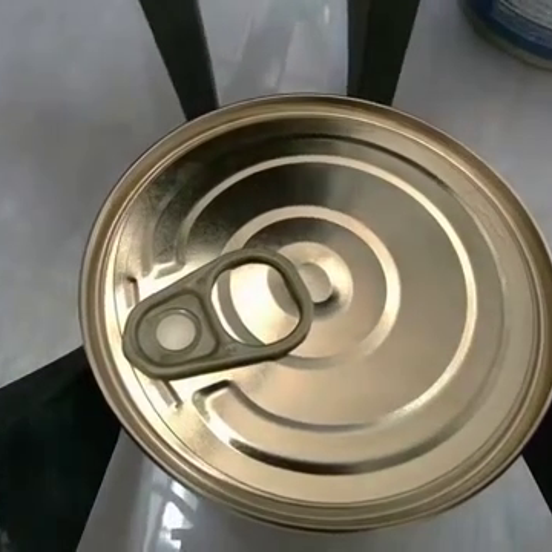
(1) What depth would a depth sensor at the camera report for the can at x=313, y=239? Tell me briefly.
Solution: Around 0.092 m.
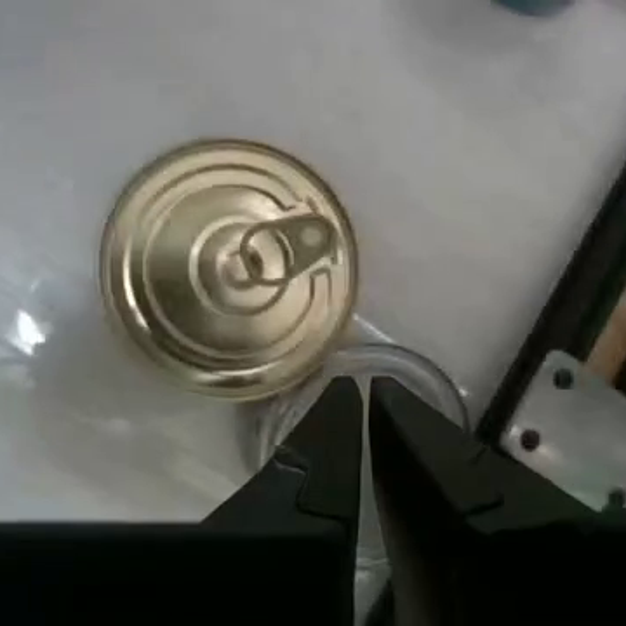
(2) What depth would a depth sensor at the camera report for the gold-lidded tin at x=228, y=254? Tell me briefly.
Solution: Around 0.235 m.
